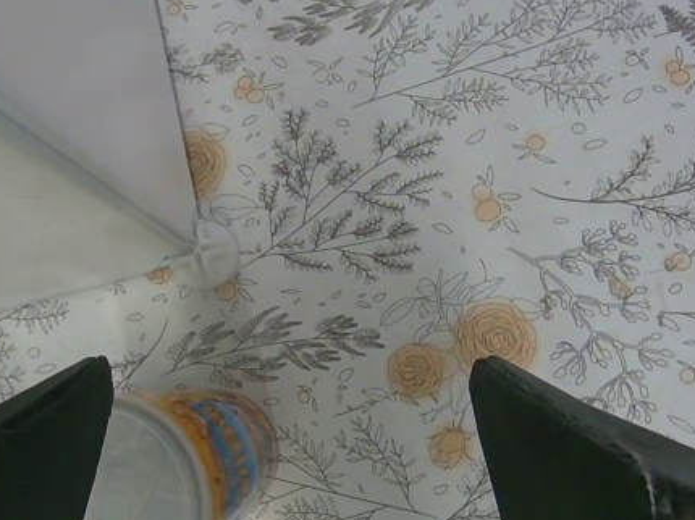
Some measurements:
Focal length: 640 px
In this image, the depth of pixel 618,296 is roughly 316 millimeters.
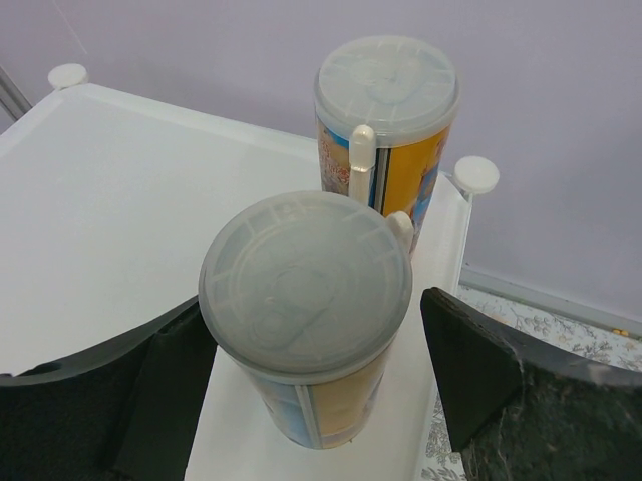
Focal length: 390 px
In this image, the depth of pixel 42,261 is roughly 280 millimeters.
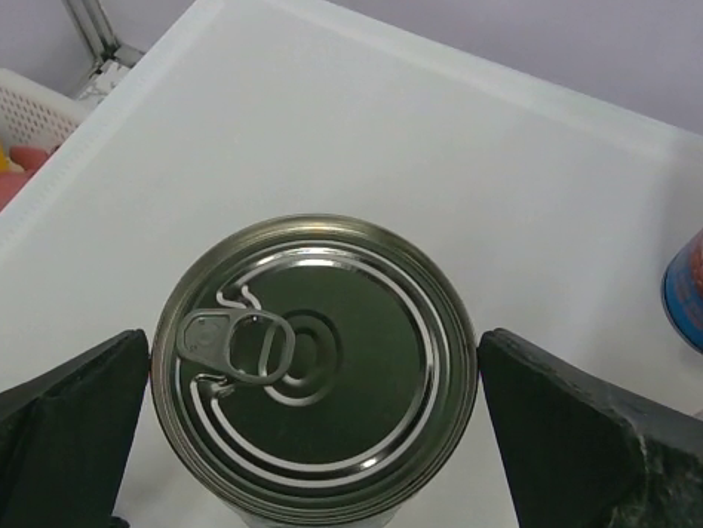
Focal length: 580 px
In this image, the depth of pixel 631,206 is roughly 297 millimeters.
